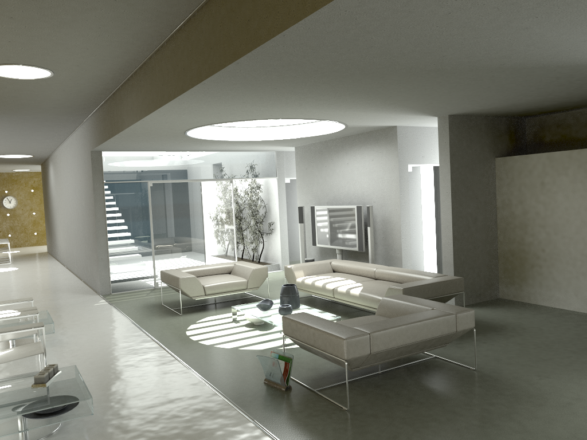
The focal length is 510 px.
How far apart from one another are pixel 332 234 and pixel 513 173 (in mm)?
3286

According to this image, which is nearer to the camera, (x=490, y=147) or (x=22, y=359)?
(x=22, y=359)

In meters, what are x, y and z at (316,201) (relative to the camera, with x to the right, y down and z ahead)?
(0.46, -0.36, 10.06)

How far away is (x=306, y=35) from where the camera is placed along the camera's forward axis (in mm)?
3192

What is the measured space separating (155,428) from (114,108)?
16.5 feet

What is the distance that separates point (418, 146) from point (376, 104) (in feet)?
8.23

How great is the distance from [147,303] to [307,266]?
278 cm

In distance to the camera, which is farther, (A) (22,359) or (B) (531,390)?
(A) (22,359)

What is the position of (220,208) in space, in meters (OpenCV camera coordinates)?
(-1.52, -0.25, 10.69)

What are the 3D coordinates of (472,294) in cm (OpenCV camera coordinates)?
(259, 108, 735)

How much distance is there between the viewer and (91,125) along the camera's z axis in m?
9.14

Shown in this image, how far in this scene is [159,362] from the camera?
538 centimetres

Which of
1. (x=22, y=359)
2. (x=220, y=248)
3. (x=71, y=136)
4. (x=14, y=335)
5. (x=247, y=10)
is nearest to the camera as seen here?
(x=247, y=10)

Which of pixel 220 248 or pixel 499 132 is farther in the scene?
pixel 220 248

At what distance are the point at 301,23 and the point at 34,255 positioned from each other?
17840mm

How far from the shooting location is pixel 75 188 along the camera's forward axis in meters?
11.5

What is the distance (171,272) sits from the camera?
8.01 meters

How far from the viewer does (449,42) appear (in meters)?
3.50

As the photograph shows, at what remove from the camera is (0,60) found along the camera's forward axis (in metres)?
5.45

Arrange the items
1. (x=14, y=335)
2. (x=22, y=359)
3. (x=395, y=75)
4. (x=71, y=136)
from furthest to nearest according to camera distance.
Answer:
1. (x=71, y=136)
2. (x=22, y=359)
3. (x=14, y=335)
4. (x=395, y=75)

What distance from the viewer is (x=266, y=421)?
3.86 meters

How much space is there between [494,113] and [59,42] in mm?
5554

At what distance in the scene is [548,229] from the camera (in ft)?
22.6
